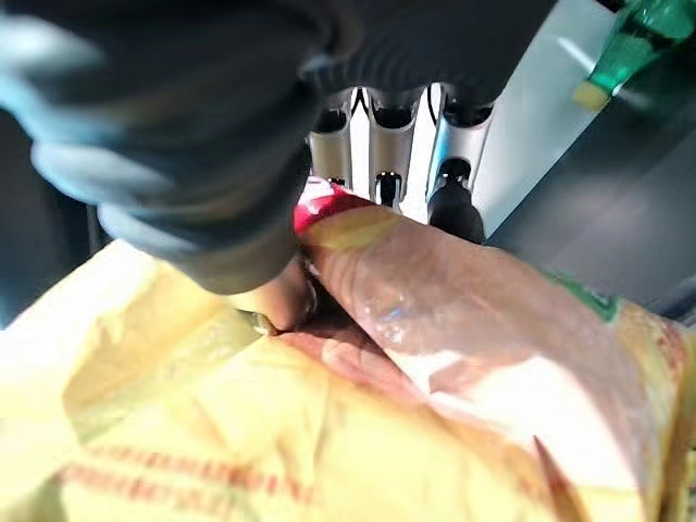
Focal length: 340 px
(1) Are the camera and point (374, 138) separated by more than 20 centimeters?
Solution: no
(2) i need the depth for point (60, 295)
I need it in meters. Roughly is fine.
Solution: 0.12 meters
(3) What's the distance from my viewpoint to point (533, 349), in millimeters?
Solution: 90 millimeters
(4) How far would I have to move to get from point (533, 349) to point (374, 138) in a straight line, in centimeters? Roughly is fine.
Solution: 9 centimeters
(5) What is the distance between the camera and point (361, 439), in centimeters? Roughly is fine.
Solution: 8 centimeters
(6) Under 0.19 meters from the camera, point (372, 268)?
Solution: yes
